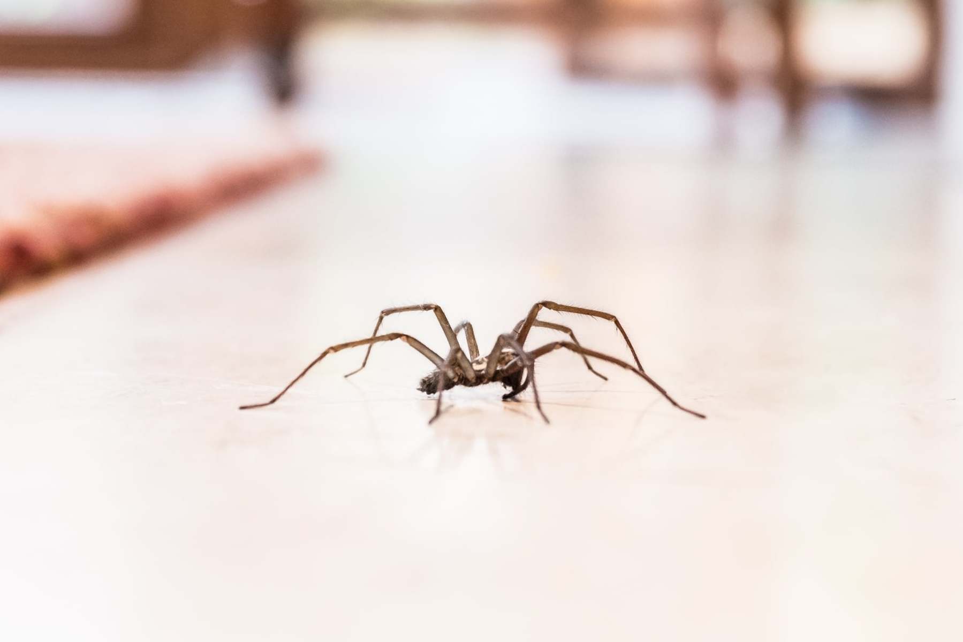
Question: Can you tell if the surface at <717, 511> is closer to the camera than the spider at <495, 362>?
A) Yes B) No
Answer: A

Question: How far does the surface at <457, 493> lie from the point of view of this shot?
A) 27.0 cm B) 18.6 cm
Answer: B

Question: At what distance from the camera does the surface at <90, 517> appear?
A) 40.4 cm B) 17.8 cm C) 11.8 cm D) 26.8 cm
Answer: B

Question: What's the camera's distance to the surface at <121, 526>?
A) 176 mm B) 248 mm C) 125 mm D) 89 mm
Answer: A

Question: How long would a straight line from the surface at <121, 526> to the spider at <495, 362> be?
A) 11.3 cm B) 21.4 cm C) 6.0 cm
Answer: C

